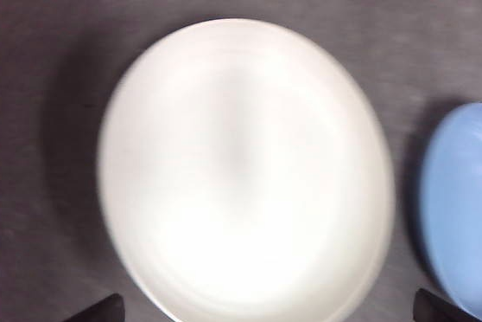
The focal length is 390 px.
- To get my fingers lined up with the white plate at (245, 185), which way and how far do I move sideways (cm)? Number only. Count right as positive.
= -1.8
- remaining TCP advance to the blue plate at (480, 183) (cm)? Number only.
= 26.2
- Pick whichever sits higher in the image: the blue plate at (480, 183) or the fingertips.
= the blue plate at (480, 183)
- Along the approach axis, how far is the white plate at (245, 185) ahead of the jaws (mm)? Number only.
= 152
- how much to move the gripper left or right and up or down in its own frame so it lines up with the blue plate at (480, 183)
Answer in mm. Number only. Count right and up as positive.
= (203, -41)
